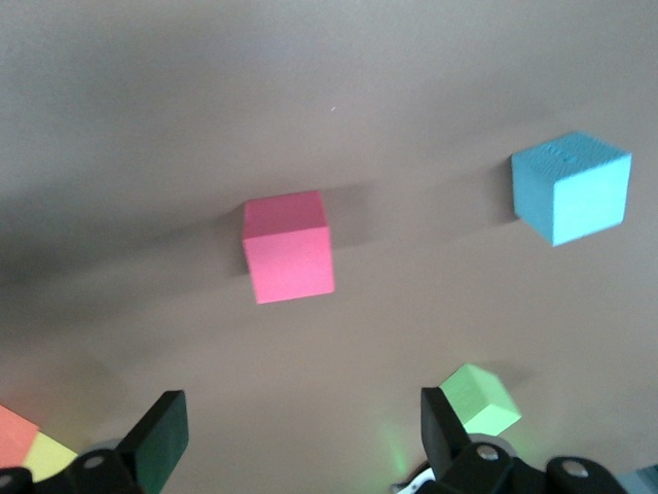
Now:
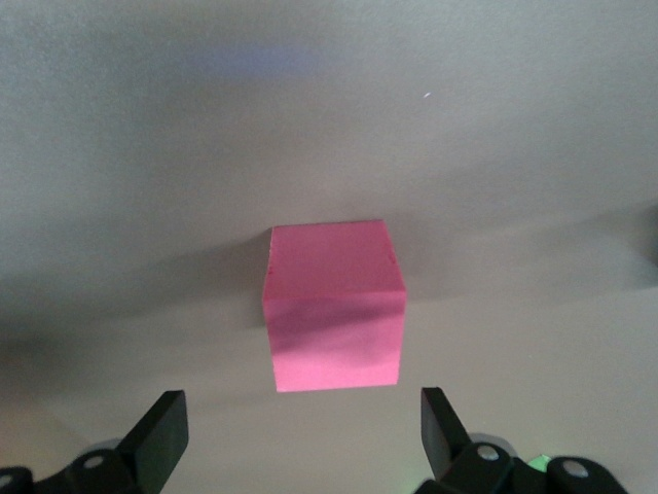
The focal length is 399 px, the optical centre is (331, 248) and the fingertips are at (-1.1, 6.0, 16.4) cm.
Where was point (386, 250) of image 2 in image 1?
[319, 207]
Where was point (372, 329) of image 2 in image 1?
[313, 253]
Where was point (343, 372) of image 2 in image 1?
[299, 284]
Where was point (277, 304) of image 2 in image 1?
[251, 241]
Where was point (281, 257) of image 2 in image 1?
[252, 216]
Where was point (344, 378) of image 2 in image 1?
[300, 288]
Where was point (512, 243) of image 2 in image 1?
[405, 200]
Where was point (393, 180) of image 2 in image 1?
[320, 164]
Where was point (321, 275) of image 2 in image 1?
[278, 223]
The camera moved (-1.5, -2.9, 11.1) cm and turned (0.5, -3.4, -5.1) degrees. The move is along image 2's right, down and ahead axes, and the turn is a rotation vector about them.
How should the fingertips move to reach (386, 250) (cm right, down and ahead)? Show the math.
Match in image 1: (319, 207)
Lens distortion: small
Without the rotation = (319, 207) rotated by (-0.5, 3.4, 5.1) degrees = (346, 211)
Shift in x = 346 - 386 = -40 px
Pixels from centre = 346 - 331 = 15 px
Depth = (focal length × move right - pixels from centre × move ahead) / shift = (399 × (-1.5) - 15 × 11.1) / (-40) = (-598.5 - 166.5) / (-40) = -765 / (-40) = 19.1 cm
Right of the camera = (x - centre x) × depth / focal length = (386 - 331) × 19.1 / 399 = 2.6 cm
Down from the camera = (y - centre y) × depth / focal length = (250 - 248) × 19.1 / 399 = 0.1 cm
Offset = (right, down, depth) - fingertips = (2.6, 0.1, 19.1) - (-1.1, 6.0, 16.4) = (3.7, -5.9, 2.7) cm
Would closing now pinch that exact spot? no
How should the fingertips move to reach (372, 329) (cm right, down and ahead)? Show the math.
Match in image 1: (313, 253)
Lens distortion: small
Without the rotation = (313, 253) rotated by (-0.5, 3.4, 5.1) degrees = (336, 256)
Shift in y = 256 - 329 = -73 px
Pixels from centre = 256 - 248 = 8 px
Depth = (focal length × move down - pixels from centre × move ahead) / shift = (399 × (-2.9) - 8 × 11.1) / (-73) = (-1157.1 - 88.8) / (-73) = -1245.9 / (-73) = 17.1 cm
Right of the camera = (x - centre x) × depth / focal length = (372 - 331) × 17.1 / 399 = 1.8 cm
Down from the camera = (y - centre y) × depth / focal length = (329 - 248) × 17.1 / 399 = 3.5 cm
Offset = (right, down, depth) - fingertips = (1.8, 3.5, 17.1) - (-1.1, 6.0, 16.4) = (2.9, -2.5, 0.7) cm
Would closing now pinch that exact spot? no
